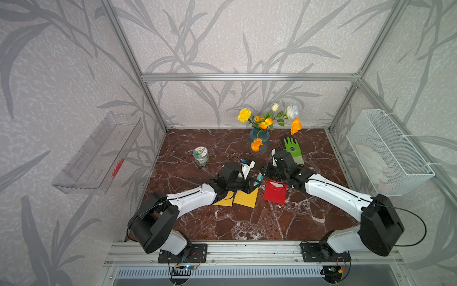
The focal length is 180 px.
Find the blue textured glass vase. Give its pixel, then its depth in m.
(263, 134), 1.014 m
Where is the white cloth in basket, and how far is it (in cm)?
(372, 163), 78.3 cm
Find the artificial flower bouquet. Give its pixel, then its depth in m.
(291, 116), 0.832 m
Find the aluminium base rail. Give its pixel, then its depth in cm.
(116, 253), 76.2 cm
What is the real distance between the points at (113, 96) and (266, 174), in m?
0.766
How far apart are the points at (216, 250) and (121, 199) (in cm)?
51.2
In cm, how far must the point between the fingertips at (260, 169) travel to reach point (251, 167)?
9.2
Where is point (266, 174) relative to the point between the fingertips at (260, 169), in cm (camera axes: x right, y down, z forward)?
1.2, 0.4, -10.8
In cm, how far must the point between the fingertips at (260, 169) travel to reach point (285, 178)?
19.2
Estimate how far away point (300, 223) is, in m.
0.833
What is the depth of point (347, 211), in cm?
48.9
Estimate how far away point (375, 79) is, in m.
0.880
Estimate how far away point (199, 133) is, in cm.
120.9
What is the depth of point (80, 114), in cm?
62.4
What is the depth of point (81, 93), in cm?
63.0
